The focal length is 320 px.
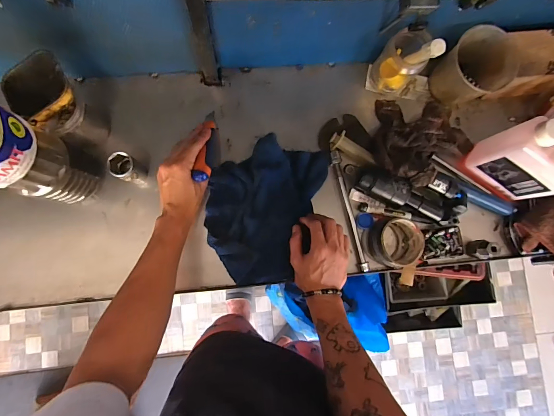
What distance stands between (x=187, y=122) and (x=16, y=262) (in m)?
0.41

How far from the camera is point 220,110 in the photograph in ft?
2.03

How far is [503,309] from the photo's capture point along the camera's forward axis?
1.52 metres

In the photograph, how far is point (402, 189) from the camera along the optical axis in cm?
56.5

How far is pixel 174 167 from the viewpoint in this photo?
504mm

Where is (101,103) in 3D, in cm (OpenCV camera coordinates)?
(-33.5, -20.1, 60.5)

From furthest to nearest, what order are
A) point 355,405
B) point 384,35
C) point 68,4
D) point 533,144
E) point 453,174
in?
point 453,174
point 384,35
point 533,144
point 68,4
point 355,405

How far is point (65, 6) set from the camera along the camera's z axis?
0.42 m

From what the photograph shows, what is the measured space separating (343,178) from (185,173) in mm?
293

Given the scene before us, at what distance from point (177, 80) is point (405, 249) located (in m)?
0.55

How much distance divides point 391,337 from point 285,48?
4.409 ft

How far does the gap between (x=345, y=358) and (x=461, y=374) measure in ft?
4.66

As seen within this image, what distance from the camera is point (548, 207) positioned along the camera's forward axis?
0.57 metres

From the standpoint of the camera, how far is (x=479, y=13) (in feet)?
1.76

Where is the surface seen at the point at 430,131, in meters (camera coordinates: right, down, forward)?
(0.294, -0.147, 0.607)

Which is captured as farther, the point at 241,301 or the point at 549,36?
the point at 241,301

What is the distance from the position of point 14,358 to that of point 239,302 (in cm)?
103.2

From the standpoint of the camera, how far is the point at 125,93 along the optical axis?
61.2 cm

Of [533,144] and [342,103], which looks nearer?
[533,144]

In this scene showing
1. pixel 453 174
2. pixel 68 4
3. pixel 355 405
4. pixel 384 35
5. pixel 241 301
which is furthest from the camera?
pixel 241 301

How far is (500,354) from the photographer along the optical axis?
4.893 feet

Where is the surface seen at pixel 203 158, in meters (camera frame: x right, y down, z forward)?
(-0.122, -0.081, 0.526)
